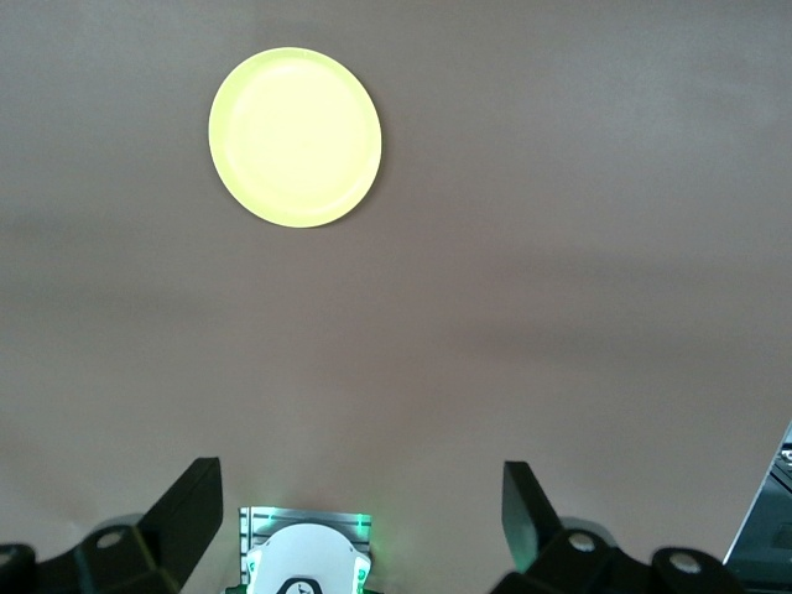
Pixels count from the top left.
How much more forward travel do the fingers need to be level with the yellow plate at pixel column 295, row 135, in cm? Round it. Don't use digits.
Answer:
Thirty-nine centimetres.
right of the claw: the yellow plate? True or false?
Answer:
False.
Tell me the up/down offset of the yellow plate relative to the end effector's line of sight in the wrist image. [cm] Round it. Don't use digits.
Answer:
Twenty centimetres up.
